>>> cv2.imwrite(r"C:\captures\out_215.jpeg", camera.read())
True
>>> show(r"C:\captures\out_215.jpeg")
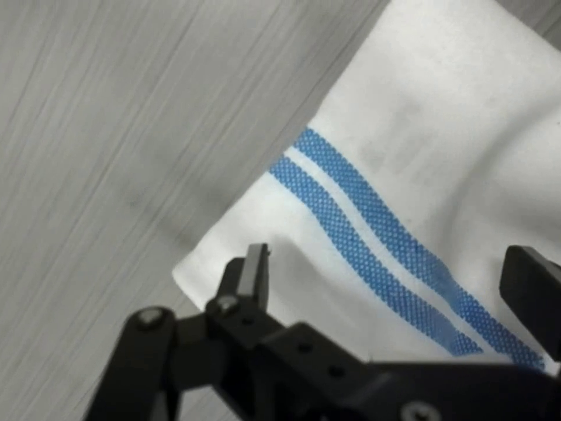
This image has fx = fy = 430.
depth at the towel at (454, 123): 14.8 centimeters.
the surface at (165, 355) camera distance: 9.4 centimeters.
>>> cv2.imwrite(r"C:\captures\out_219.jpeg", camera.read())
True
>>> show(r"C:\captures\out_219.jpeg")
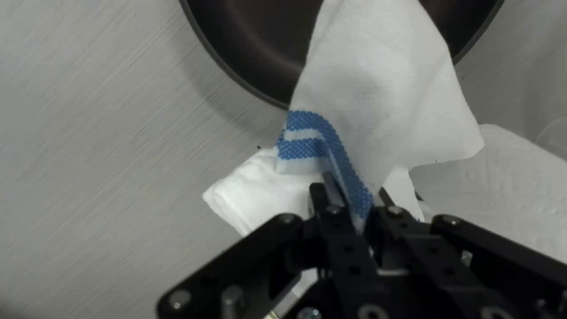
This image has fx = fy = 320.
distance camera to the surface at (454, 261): 9.4 centimeters.
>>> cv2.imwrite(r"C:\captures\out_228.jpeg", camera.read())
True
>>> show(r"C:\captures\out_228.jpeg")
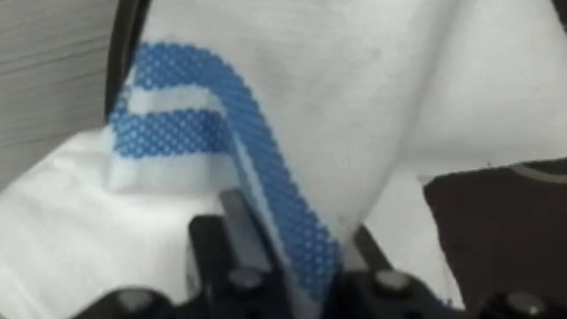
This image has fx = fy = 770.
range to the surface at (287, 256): 14.8 centimeters.
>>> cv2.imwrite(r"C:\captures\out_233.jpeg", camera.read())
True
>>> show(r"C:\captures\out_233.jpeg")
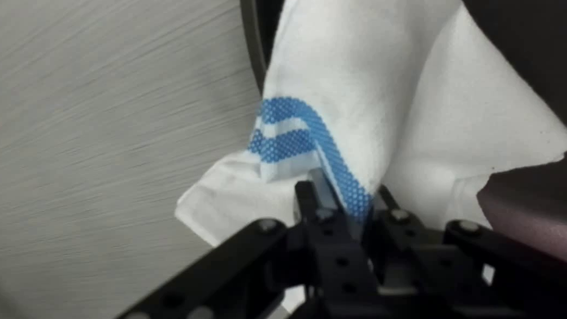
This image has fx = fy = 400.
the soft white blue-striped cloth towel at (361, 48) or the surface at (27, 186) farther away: The surface at (27, 186).
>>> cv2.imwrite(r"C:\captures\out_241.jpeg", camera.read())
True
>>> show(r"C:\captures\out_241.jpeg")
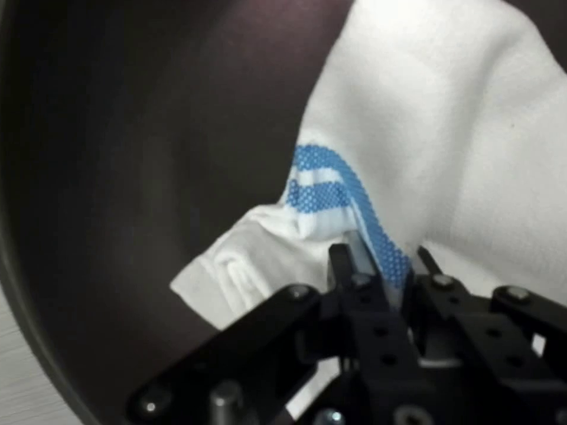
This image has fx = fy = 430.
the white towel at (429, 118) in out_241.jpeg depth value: 14.4 centimeters.
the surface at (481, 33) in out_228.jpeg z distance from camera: 16.4 centimeters.
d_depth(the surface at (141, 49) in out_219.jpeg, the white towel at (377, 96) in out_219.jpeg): 20.0 centimeters.
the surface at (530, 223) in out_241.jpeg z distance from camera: 15.1 centimeters.
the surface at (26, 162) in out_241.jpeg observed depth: 15.9 centimeters.
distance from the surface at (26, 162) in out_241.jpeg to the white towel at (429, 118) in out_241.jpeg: 14.3 centimeters.
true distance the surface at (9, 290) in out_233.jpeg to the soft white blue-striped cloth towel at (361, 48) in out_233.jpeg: 55.6 centimeters.
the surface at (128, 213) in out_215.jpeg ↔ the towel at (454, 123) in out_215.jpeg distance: 15.1 centimeters.
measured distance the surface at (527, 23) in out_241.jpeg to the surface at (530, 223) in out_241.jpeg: 6.6 centimeters.
